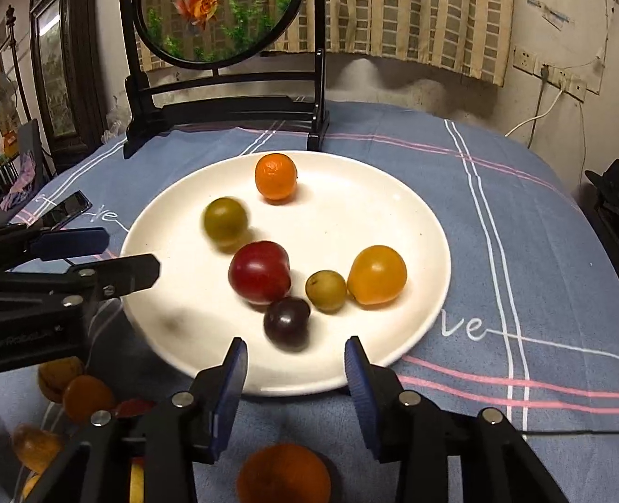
<question>what is distance of the orange near (275, 176) to the camera</question>
<answer>It's roughly 256 millimetres from the lens.</answer>
<question>If I'm looking through this camera, how far away is the spot at (415, 108)?</question>
<answer>It's 908 millimetres away.</answer>
<question>Depth comparison between the white plate near (361, 191) and the spot at (200, 496): which is farther?</question>
<answer>That would be the white plate near (361, 191).</answer>
<question>How far is the spot at (382, 396) from where the picture was taken?</question>
<answer>Roughly 78 millimetres from the viewpoint.</answer>
